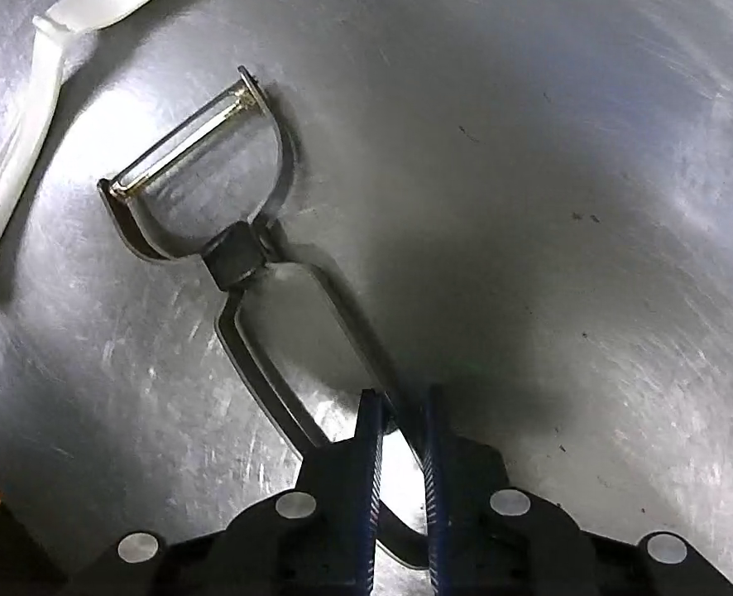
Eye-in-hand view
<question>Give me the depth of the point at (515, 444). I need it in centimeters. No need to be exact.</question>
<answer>12 cm</answer>
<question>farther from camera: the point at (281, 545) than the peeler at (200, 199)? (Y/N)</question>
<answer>N</answer>
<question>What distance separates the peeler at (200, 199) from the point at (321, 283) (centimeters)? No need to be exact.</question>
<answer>4 cm</answer>
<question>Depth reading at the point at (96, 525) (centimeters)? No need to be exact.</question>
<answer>14 cm</answer>
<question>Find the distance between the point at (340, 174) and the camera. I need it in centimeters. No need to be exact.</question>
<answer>13 cm</answer>
